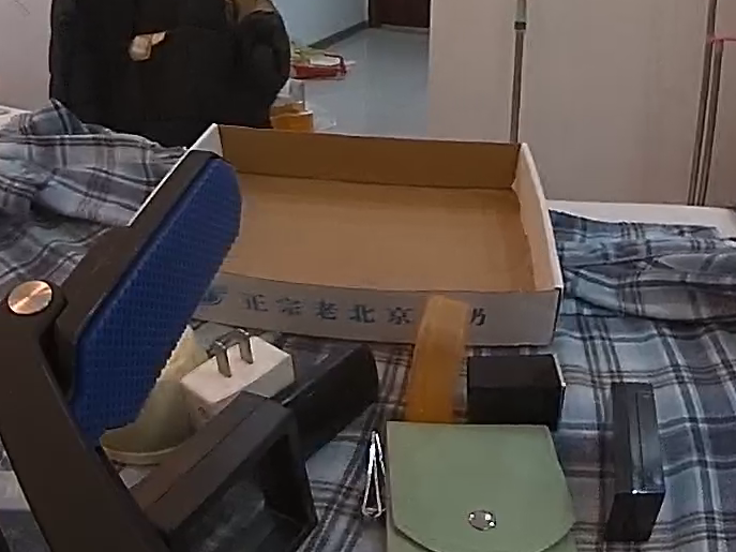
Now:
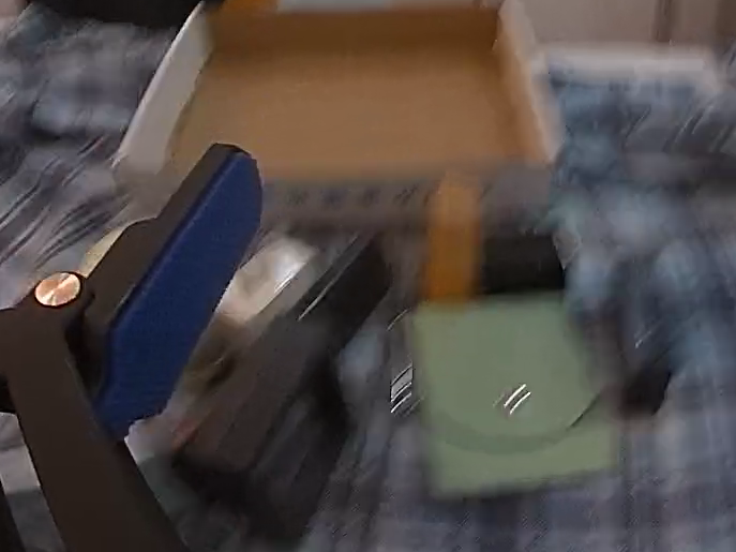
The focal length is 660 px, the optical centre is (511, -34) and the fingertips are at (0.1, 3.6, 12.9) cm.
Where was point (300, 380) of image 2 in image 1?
[257, 455]
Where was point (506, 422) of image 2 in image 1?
[473, 540]
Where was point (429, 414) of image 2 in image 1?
[392, 523]
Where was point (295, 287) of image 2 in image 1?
[273, 378]
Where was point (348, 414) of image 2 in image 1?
[313, 511]
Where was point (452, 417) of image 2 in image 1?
[416, 528]
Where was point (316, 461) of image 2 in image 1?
[270, 549]
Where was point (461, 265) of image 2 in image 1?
[444, 382]
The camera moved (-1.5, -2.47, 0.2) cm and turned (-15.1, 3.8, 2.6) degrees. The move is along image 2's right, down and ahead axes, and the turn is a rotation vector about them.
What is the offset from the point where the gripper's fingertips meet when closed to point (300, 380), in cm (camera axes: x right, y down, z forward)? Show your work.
In image 1: (257, 455)
Lens distortion: too large to triangulate
Depth by eye ≈ 17.1 cm
Right of the camera ≈ -6.7 cm
Down from the camera ≈ 13.1 cm
From the fingertips = (right, down, depth) - fingertips = (-6.7, 13.1, 17.1) - (0.1, 3.6, 12.9) = (-6.8, 9.5, 4.2) cm
Would the fingertips close on that exact spot? no
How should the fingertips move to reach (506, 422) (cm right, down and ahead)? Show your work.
In image 1: (473, 540)
Lens distortion: too large to triangulate
Depth by eye ≈ 21.3 cm
Right of the camera ≈ -0.2 cm
Down from the camera ≈ 17.8 cm
From the fingertips = (right, down, depth) - fingertips = (-0.2, 17.8, 21.3) - (0.1, 3.6, 12.9) = (-0.3, 14.2, 8.4) cm
Would the fingertips close on that exact spot? no
